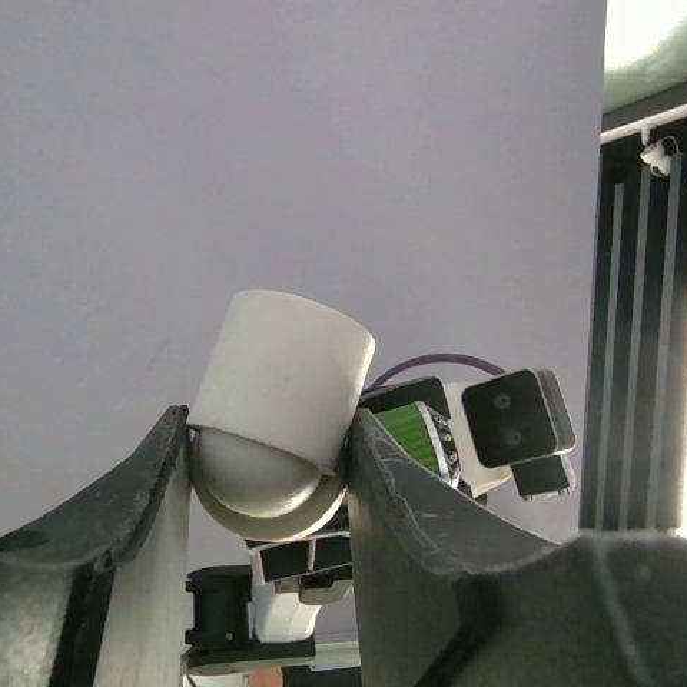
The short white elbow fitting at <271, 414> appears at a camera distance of 0.120 m.
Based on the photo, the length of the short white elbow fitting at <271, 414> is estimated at 0.052 m.
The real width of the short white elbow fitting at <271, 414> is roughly 0.032 m.
